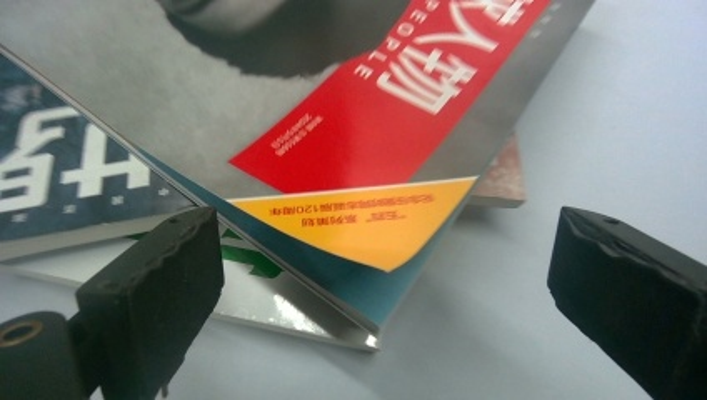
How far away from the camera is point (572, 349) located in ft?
0.418

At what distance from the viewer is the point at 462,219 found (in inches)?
5.85

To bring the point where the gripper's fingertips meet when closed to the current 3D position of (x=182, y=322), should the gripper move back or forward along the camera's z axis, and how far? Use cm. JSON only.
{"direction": "back", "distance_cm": 4.0}

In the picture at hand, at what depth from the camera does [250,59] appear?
140 mm

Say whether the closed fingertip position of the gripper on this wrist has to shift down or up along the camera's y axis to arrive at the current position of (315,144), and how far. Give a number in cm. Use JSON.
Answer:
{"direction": "up", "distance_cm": 2.7}

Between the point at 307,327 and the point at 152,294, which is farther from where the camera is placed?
the point at 307,327

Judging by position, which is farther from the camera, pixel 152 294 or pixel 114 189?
pixel 114 189

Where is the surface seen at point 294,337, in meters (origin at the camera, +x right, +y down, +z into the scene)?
(-0.020, 0.048, 0.128)

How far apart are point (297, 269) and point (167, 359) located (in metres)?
0.043

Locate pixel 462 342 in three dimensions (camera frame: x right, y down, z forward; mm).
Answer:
(39, 50, 128)

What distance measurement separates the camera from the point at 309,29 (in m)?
0.148

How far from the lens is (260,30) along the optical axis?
0.484 feet

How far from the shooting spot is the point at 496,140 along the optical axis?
0.395 ft

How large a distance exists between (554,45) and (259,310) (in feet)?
0.493

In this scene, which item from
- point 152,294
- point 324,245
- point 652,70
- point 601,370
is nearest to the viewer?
point 152,294

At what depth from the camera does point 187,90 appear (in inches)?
5.24

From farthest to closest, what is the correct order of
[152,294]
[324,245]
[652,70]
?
[652,70] > [324,245] > [152,294]

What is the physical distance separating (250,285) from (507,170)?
0.326 ft

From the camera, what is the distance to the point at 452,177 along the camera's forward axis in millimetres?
113

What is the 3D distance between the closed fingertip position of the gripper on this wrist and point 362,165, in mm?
21

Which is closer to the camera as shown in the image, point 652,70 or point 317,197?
point 317,197

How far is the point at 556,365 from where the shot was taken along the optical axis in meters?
0.125

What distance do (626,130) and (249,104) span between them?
0.561 ft

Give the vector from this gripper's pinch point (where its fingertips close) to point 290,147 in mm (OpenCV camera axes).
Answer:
(-29, -26, 9)

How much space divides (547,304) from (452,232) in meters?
0.043

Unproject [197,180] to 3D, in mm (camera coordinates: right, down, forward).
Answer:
(-50, -6, 116)

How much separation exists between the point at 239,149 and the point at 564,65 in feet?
0.559
